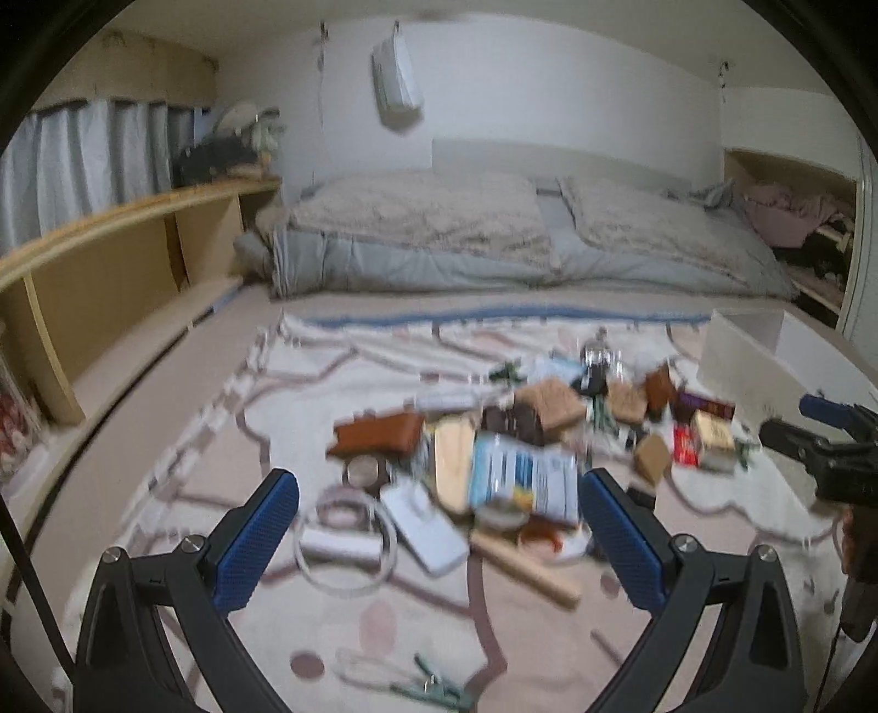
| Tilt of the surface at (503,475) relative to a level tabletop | 12° |
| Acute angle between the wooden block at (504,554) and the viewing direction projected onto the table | 48° |
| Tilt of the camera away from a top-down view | 59° |
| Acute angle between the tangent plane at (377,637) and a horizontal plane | 0° |
